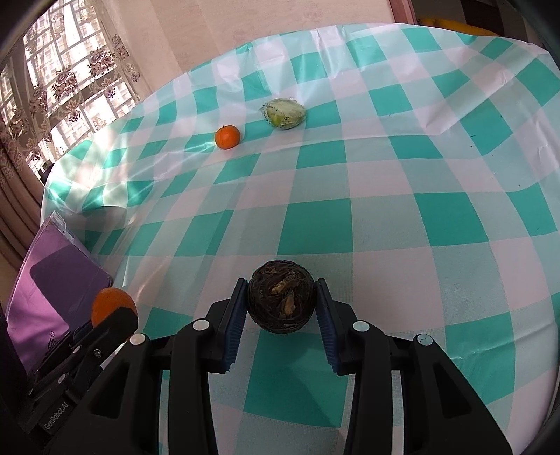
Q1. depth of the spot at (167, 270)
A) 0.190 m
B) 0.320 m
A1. A)

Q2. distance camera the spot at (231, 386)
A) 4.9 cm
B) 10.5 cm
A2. B)

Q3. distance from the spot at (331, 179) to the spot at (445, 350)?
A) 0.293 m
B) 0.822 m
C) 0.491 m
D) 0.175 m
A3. D)

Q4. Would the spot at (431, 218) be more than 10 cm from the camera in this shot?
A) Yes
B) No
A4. A)

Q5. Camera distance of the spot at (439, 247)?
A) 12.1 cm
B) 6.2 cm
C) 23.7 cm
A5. A)

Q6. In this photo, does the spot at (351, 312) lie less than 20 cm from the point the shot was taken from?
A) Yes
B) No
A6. A)

